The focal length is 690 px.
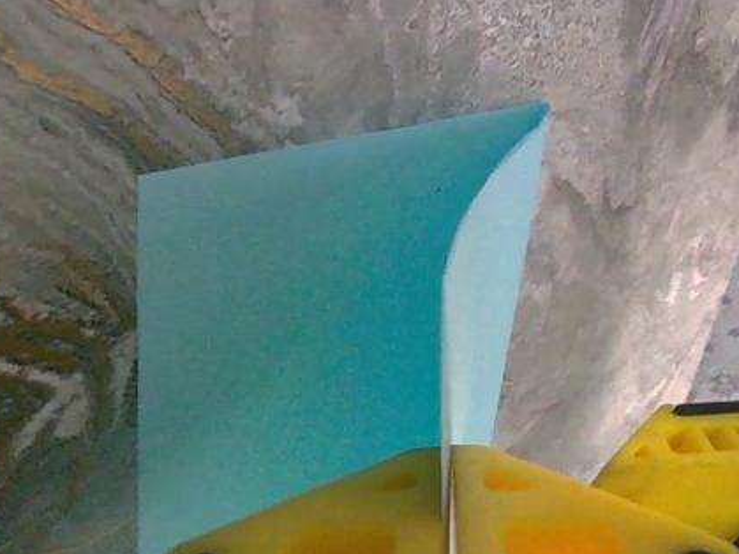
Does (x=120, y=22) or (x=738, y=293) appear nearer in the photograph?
(x=120, y=22)

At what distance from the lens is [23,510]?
81mm

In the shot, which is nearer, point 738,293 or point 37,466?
point 37,466

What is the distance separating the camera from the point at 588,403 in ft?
0.94

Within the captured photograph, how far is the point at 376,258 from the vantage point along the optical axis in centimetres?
11.0

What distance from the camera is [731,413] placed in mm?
208

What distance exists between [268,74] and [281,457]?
0.06m

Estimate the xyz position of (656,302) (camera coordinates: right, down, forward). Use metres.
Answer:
(0.142, 0.013, 0.331)

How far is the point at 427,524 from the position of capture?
2.77 inches

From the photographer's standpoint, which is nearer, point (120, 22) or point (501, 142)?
point (120, 22)

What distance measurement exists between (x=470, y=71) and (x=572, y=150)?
0.203 feet

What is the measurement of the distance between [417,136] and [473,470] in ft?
0.17

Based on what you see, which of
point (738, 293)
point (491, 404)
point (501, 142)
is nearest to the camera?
point (501, 142)

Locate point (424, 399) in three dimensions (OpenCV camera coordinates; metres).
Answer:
(0.010, 0.023, 0.131)

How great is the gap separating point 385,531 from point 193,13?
0.06m

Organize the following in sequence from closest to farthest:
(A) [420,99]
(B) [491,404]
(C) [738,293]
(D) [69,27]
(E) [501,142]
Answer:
(D) [69,27]
(A) [420,99]
(E) [501,142]
(B) [491,404]
(C) [738,293]

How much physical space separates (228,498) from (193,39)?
0.07 m

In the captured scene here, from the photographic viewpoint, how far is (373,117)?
0.10 meters

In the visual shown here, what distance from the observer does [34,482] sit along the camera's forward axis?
81mm

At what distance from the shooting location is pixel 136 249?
0.257ft

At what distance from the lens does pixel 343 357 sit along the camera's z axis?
11.2 cm

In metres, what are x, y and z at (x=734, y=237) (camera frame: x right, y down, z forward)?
(0.268, -0.028, 0.483)
